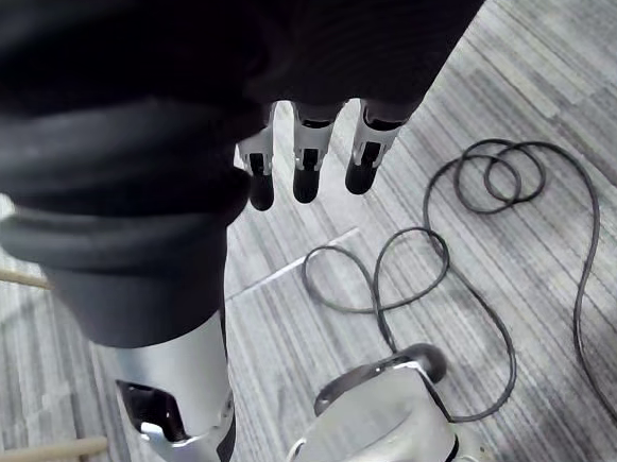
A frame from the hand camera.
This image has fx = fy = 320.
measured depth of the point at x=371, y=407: 9in.
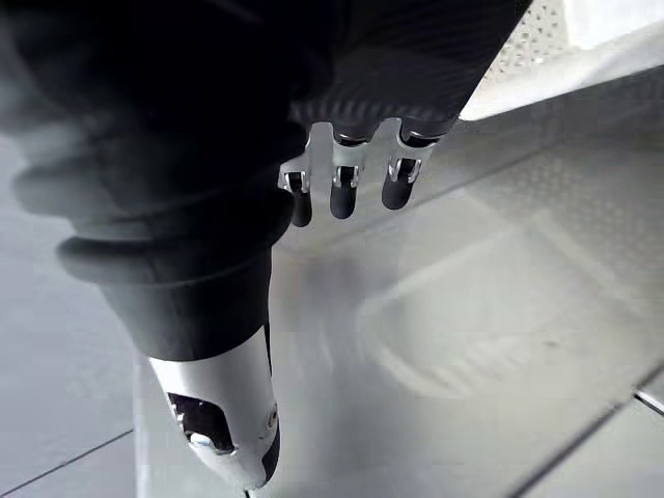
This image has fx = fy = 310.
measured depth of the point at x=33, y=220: 17in.
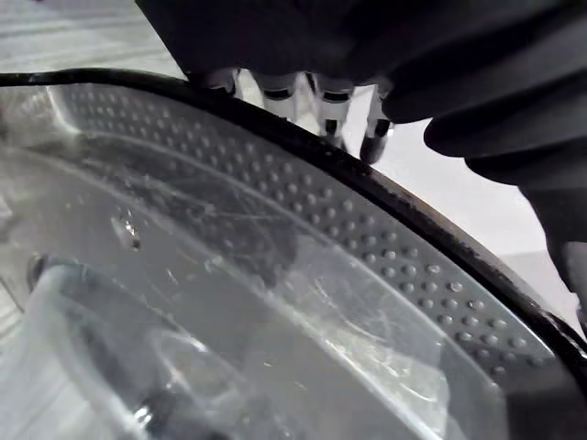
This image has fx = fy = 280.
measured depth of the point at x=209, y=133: 3in.
